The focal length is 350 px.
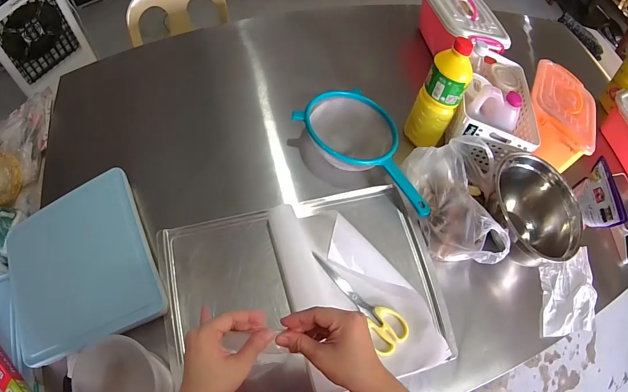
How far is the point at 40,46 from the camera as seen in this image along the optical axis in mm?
1195

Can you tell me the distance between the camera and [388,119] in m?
0.664

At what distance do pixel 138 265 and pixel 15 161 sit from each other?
1.625 feet

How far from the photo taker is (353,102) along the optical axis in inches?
26.64

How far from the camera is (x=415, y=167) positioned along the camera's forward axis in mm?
621

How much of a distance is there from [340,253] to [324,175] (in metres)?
0.204

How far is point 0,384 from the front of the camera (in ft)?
1.193

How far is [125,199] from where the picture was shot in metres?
0.537

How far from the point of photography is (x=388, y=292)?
55.2cm

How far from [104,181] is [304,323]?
0.451 m

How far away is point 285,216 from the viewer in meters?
0.579

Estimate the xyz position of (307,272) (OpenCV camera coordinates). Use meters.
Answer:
(-0.009, 0.117, 0.533)

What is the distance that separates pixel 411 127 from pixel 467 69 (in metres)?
0.185

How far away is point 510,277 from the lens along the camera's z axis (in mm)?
643

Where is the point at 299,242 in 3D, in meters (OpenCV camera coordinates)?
(-0.023, 0.073, 0.555)

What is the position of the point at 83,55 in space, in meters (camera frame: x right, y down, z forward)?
(-1.065, -0.734, 1.349)

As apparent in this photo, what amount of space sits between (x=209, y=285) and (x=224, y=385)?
0.268m
